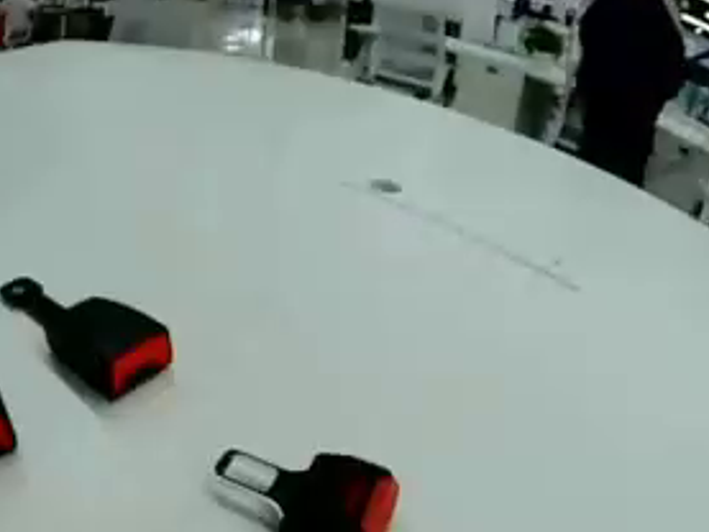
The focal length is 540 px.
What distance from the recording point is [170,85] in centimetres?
83.2

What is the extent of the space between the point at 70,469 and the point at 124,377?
0.063 metres

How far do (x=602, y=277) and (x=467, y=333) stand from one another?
28.2cm

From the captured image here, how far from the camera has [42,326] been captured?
30.2 cm

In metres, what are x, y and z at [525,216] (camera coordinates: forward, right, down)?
(0.678, 0.223, -0.068)

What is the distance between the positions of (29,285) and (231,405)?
169mm

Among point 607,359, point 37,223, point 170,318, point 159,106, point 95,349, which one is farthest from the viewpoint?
point 159,106

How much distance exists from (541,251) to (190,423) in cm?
45.5

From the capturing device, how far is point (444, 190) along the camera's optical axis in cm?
67.0

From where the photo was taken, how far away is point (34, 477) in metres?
0.216

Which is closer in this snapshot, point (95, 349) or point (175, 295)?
point (95, 349)

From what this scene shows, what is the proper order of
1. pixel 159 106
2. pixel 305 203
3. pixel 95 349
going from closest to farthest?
pixel 95 349
pixel 305 203
pixel 159 106

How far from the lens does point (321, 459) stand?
25.3cm

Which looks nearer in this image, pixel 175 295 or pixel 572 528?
pixel 572 528

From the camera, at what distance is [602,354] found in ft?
1.512

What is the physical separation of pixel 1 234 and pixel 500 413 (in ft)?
1.344

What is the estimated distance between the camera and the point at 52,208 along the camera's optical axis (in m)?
0.429

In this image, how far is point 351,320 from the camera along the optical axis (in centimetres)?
39.3

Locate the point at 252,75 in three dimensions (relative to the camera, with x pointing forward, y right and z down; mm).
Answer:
(980, -174, -365)

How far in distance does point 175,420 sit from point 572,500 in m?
0.252

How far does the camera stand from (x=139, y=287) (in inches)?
14.28

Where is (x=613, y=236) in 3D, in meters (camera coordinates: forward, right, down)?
(0.737, 0.384, -0.055)

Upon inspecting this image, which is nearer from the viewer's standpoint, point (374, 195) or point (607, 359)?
point (607, 359)
